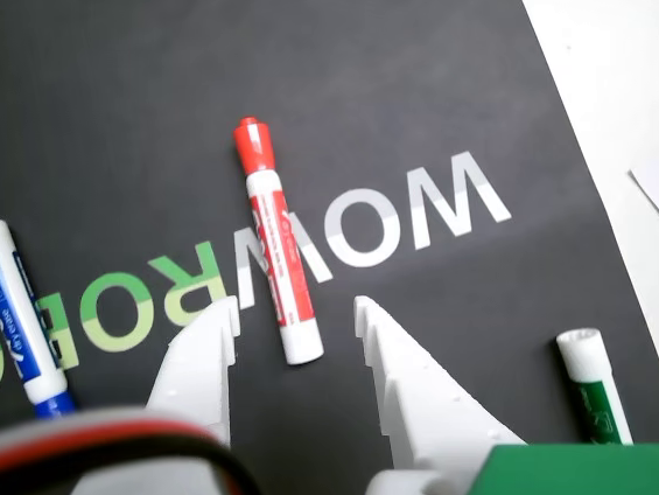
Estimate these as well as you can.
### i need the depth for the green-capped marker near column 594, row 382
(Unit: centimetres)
approximately 15.1 centimetres

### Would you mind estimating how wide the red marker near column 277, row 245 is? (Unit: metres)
approximately 0.019 metres

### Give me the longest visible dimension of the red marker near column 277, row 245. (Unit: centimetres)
approximately 14.6 centimetres

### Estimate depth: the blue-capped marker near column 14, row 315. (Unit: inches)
approximately 6.4 inches

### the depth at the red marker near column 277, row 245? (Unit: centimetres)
approximately 16.3 centimetres

